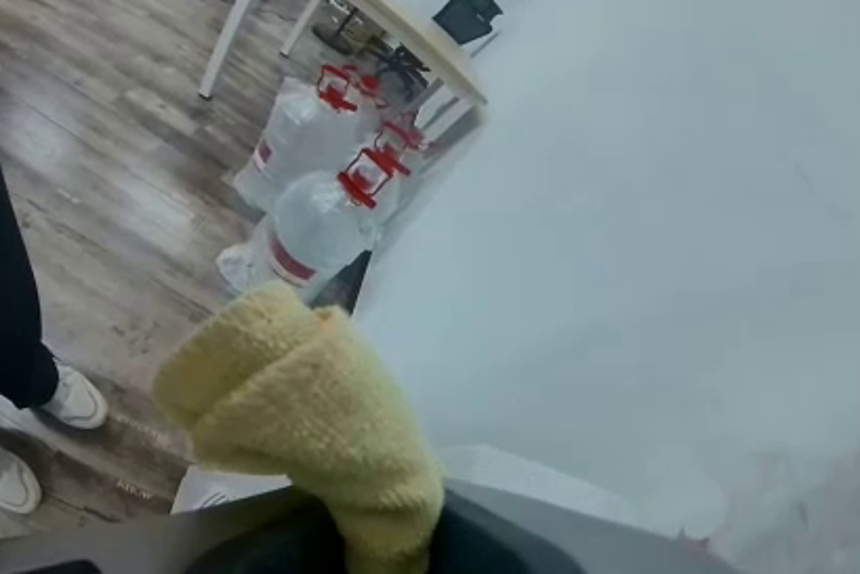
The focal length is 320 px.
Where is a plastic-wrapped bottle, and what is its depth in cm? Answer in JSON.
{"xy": [324, 219], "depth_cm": 73.0}
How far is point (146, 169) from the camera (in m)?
0.830
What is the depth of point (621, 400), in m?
0.310
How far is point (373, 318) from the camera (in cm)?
93.9
